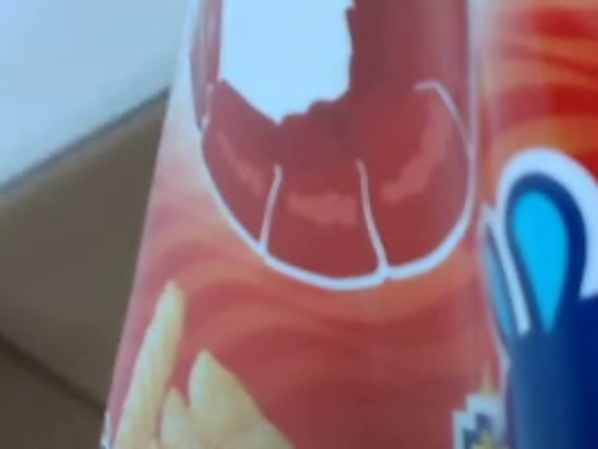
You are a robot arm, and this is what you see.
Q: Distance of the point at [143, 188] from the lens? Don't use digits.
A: forty-two centimetres
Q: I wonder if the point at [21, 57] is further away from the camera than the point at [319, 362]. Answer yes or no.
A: yes
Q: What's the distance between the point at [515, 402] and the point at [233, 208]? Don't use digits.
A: four centimetres
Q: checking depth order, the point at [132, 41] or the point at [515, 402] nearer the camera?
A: the point at [515, 402]
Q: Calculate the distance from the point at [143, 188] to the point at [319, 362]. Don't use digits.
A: twenty-eight centimetres
